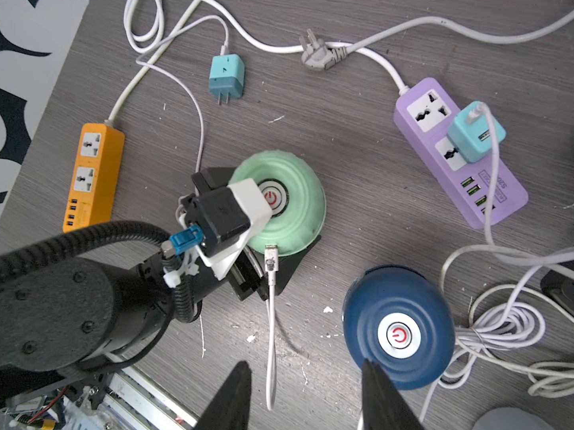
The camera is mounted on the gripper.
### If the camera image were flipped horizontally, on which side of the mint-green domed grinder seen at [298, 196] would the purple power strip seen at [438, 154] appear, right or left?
Left.

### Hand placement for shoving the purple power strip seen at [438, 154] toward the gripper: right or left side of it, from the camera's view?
Right.

